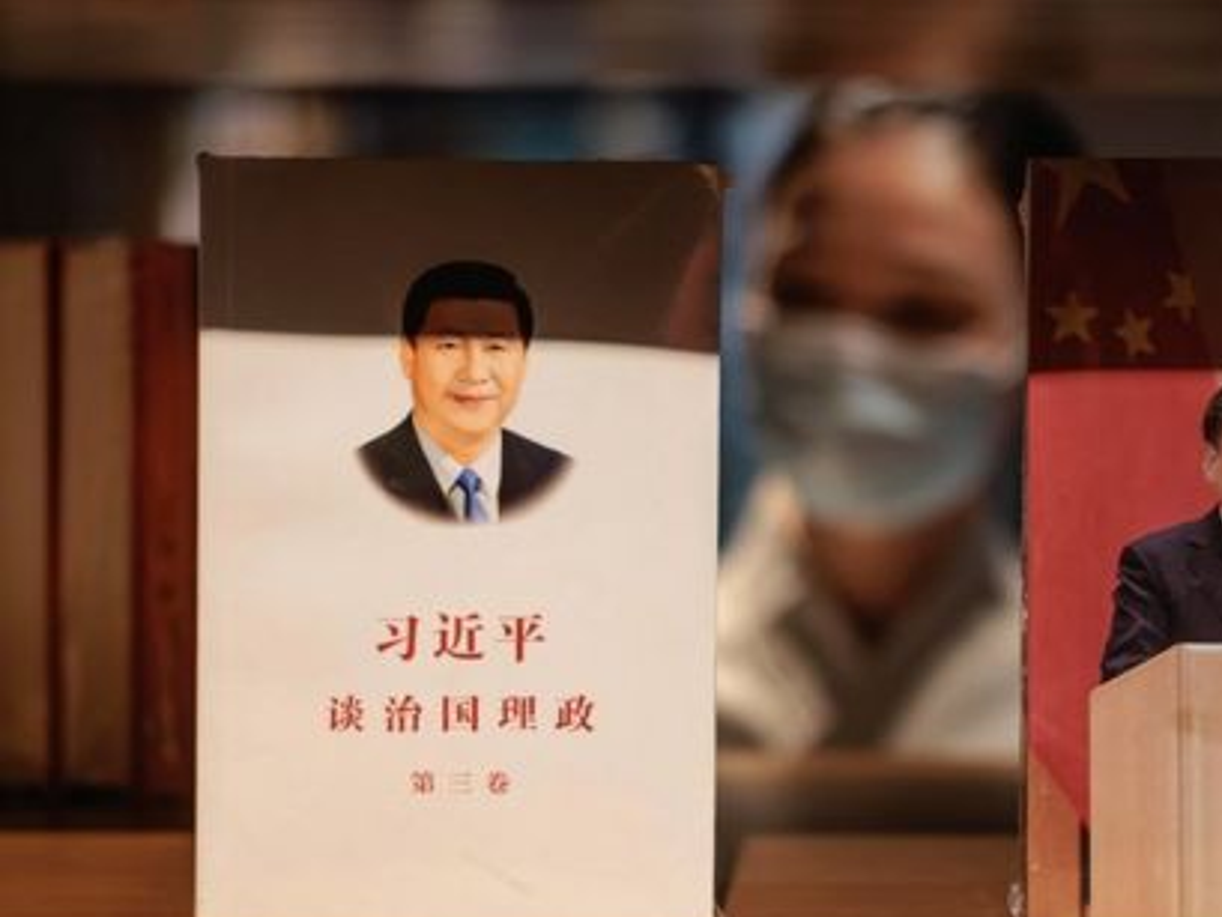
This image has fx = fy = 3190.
Comparing point 578,404 and point 766,258, the smaller distance from the camera belongs to point 578,404.
Measured from the camera, the blurred woman at 885,440 sits behind point 1163,616 by thirty-two centimetres.
In this image, the depth of the face mask at 876,419 is roughly one hundred seventy-four centimetres.
